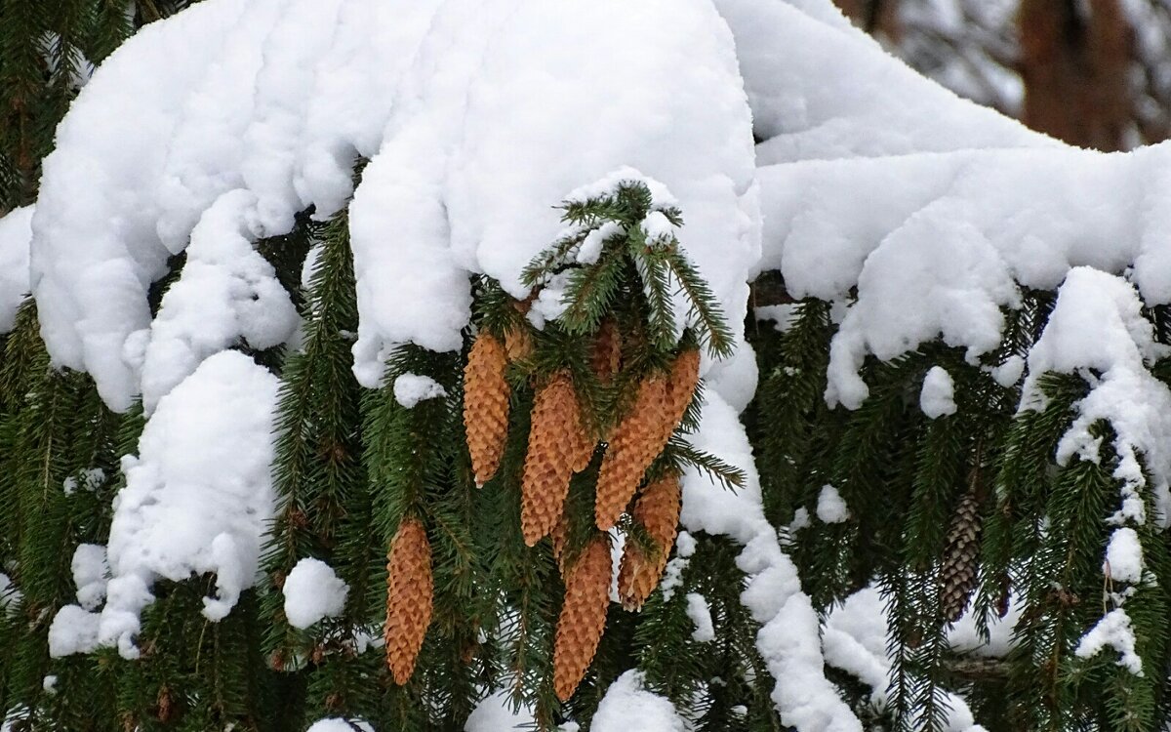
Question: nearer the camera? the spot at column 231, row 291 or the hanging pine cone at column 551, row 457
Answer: The hanging pine cone at column 551, row 457, it seems.

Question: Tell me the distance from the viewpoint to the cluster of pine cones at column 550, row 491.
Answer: It's roughly 112.5 cm from the lens.

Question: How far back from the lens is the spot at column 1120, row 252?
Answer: Maybe 150.8 cm.

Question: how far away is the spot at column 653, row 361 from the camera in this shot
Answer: The depth is 114.3 cm.

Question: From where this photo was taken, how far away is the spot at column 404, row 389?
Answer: The spot at column 404, row 389 sits about 125.2 cm away.

